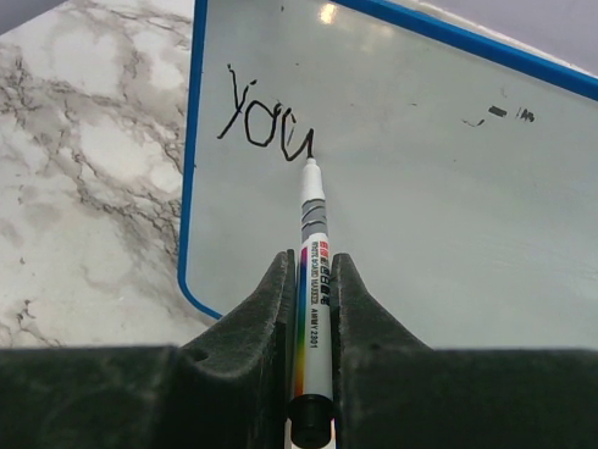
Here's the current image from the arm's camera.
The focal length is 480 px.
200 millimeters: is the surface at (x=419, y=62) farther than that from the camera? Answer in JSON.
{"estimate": false}

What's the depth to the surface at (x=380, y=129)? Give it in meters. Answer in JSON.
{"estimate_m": 0.192}

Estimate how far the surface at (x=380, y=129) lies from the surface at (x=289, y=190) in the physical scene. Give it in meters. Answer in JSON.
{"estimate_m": 0.057}

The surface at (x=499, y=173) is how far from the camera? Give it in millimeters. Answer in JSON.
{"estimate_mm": 180}

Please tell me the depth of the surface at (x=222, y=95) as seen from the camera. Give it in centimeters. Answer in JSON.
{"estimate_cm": 21.6}

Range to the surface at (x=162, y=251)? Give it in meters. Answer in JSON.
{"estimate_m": 0.355}

